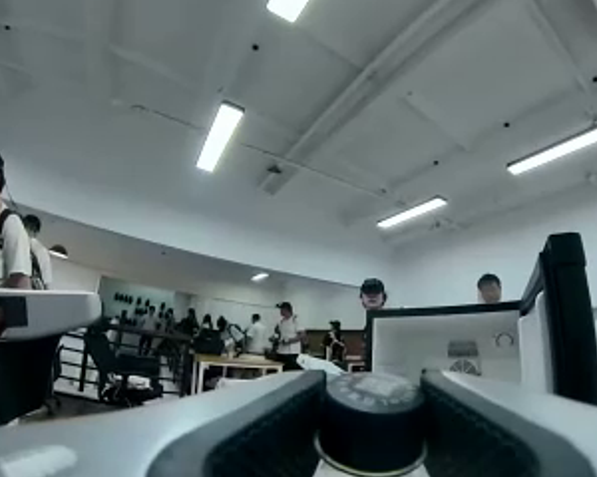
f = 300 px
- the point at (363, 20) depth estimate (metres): 2.1
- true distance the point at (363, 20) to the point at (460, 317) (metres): 2.5
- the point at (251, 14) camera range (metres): 2.3
